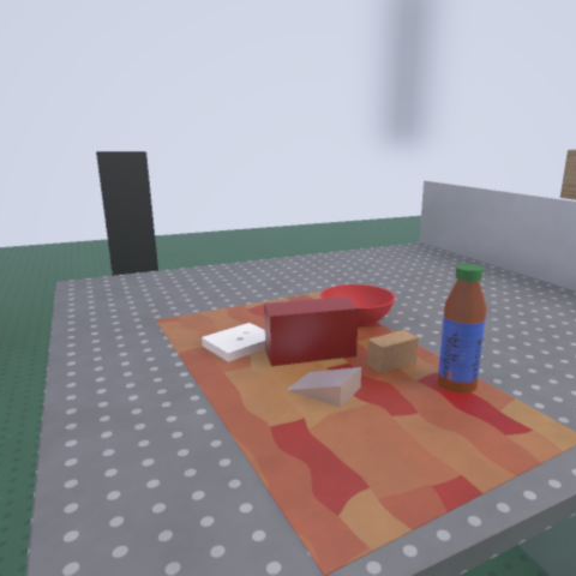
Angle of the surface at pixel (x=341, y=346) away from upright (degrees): 0
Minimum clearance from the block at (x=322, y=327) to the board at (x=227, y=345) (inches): 0.2
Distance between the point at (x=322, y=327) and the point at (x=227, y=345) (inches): 5.5
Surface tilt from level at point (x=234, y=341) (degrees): 2
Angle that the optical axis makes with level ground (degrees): 18
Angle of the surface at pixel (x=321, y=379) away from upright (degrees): 70
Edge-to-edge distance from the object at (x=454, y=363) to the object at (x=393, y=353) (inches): 1.7
